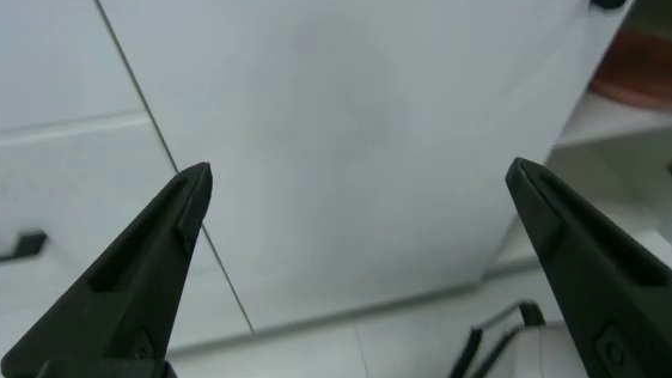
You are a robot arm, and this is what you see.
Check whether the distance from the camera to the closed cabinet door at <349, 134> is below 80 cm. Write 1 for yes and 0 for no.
1
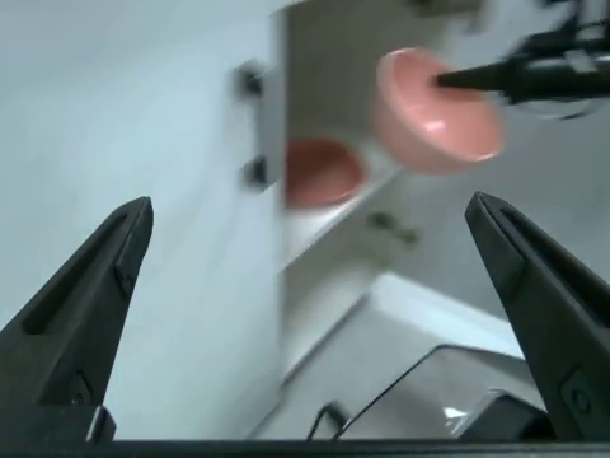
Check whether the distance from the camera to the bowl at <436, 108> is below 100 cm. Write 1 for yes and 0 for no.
1
